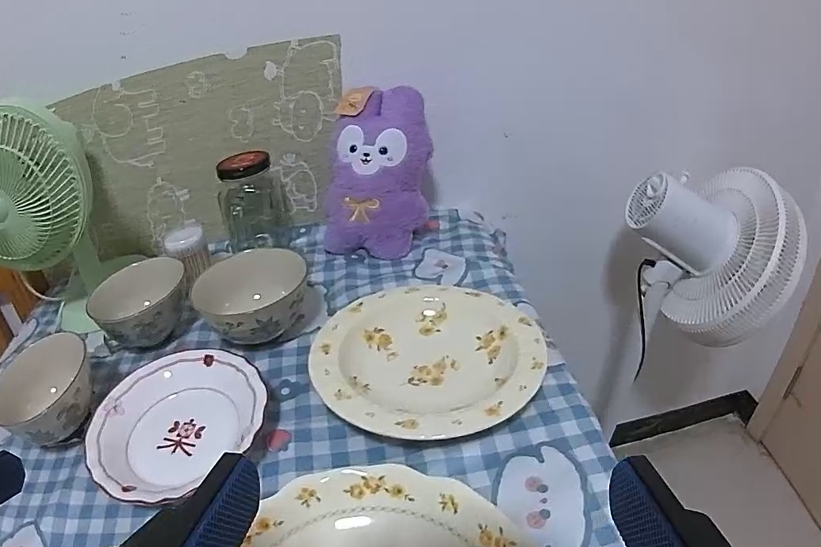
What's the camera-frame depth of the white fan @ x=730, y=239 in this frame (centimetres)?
60.8 centimetres

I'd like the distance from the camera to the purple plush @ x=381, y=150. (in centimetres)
57.2 centimetres

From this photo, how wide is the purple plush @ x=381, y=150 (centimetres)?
11.5 centimetres

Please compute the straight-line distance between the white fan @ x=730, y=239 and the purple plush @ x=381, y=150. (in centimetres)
50.4 centimetres

